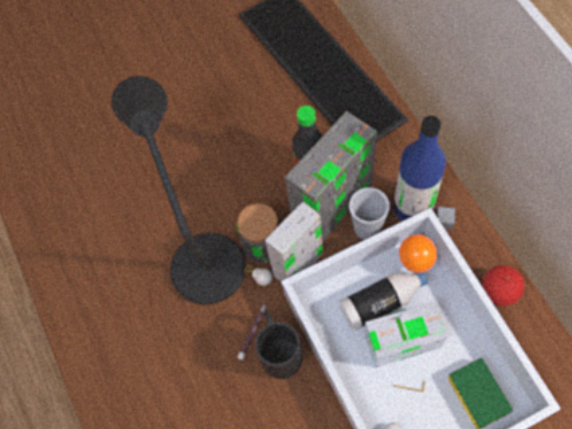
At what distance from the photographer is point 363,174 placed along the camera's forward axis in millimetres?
1276

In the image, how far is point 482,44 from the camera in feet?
5.222

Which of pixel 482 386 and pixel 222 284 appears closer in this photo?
pixel 482 386

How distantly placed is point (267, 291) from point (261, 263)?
5.7cm

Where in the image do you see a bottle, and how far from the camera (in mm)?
(420, 172), 1151 mm

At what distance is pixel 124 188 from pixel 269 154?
29.3 cm

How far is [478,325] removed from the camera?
4.055ft

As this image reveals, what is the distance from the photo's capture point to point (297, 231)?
1149 mm

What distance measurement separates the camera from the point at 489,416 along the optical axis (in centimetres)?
114.0

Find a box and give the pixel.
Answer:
[404, 334]

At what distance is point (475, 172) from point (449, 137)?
0.449 feet

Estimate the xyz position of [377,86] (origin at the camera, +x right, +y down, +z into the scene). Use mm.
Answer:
(191, -266, 1451)

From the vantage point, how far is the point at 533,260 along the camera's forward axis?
1.860 m

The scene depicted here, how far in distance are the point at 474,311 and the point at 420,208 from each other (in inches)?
8.23

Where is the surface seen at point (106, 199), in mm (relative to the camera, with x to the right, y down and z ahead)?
(-350, -30, 1399)

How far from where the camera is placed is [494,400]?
3.773 feet

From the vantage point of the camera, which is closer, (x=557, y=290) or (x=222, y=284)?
(x=222, y=284)

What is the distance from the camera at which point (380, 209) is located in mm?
1288
